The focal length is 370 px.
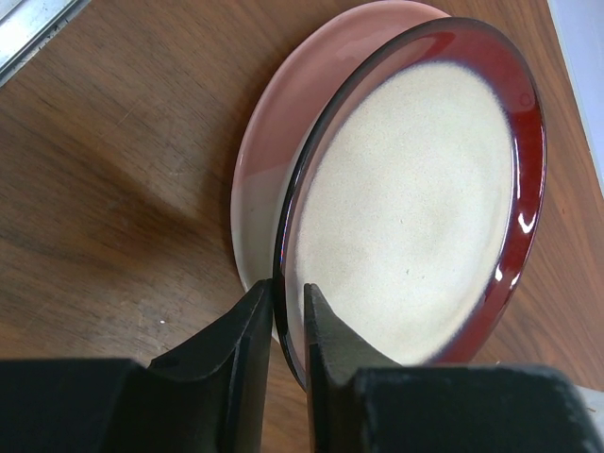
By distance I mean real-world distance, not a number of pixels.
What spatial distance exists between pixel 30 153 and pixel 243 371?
0.391 feet

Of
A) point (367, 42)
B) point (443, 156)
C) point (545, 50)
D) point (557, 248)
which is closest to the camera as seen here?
point (367, 42)

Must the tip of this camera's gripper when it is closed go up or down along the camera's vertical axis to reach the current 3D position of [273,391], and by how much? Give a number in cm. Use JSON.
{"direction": "down", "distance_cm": 6.9}

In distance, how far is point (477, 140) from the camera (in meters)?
0.220

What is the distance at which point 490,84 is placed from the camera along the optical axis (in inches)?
8.12

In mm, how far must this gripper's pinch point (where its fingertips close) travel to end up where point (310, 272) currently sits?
31

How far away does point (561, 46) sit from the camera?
0.936ft

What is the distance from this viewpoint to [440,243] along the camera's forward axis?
225 millimetres

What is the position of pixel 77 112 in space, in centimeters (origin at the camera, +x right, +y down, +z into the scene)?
(-8.6, -4.4, 13.6)

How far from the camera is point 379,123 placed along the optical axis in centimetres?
18.1

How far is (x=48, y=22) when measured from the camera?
12.9 cm

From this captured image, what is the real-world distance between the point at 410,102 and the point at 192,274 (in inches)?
5.37

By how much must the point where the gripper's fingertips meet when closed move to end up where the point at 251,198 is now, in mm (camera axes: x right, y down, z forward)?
(-18, -39, 21)

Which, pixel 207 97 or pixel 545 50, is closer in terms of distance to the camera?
pixel 207 97

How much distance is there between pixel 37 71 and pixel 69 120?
1.8 centimetres

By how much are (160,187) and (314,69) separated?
8.9 centimetres

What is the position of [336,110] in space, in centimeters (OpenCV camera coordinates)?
(1.1, -4.7, 14.6)

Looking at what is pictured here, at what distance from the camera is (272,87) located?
160mm

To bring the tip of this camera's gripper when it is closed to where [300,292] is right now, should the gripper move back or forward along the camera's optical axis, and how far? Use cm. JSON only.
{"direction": "forward", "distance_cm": 2.4}

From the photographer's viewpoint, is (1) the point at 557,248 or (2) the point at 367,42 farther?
(1) the point at 557,248

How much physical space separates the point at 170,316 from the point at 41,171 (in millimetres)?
80

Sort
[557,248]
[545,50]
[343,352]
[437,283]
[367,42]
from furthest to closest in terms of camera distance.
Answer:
[557,248] > [545,50] > [437,283] > [367,42] > [343,352]

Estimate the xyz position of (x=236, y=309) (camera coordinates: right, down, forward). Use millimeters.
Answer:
(-21, 24, 109)

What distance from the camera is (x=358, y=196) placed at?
0.185 metres

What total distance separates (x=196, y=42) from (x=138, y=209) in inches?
2.89

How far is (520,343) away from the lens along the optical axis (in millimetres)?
353

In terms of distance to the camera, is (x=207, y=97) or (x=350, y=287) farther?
(x=350, y=287)
